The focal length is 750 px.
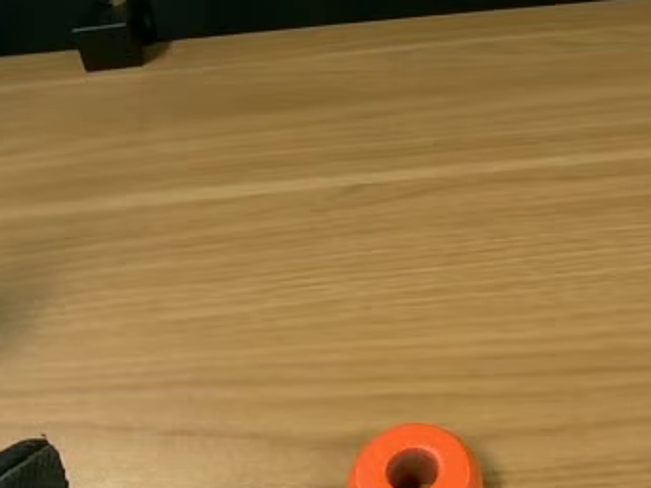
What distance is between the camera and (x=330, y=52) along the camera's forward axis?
0.559 metres

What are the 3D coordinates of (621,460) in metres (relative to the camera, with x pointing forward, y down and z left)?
(0.252, 0.076, -0.103)

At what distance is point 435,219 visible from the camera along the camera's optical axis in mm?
378

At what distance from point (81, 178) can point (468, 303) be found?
26.0cm

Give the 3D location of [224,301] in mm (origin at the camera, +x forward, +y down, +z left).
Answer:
(355, 26, 45)

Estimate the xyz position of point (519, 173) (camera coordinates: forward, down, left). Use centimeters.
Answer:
(39.8, -3.9, -10.7)

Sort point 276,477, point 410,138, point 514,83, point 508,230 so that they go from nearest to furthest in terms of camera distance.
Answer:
point 276,477 → point 508,230 → point 410,138 → point 514,83

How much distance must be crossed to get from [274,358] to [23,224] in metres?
0.193

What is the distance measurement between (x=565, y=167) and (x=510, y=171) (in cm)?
3.0

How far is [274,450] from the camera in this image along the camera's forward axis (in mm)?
284

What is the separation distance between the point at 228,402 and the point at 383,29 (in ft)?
1.220

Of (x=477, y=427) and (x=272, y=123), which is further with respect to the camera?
(x=272, y=123)

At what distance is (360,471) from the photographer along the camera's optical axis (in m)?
0.246

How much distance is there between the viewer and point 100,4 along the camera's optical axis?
0.613 m

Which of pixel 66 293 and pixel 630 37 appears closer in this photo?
pixel 66 293

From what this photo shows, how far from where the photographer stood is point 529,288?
32.7 cm

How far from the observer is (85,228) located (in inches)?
16.57

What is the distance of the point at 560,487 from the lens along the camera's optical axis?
0.816ft

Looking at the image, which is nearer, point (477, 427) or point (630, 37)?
point (477, 427)

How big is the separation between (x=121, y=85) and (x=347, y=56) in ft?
0.550

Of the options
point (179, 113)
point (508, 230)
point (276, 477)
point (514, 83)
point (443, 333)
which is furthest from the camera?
point (179, 113)

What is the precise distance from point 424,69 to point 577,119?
0.126 metres

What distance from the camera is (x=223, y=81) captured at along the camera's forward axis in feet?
1.794
